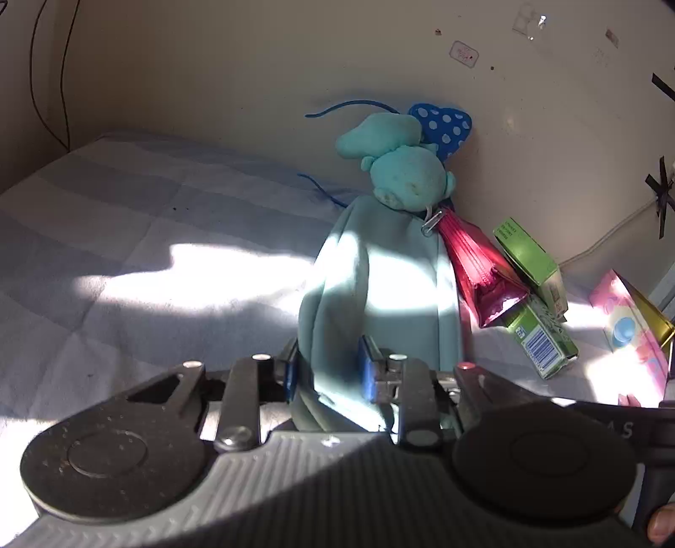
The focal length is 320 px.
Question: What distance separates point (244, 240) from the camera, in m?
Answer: 0.239

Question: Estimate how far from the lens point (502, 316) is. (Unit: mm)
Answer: 268

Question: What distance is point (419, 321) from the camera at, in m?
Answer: 0.196

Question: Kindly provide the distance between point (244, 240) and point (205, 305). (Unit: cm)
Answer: 7.4

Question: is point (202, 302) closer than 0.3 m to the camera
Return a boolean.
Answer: True

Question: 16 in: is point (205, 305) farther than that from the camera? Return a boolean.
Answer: False

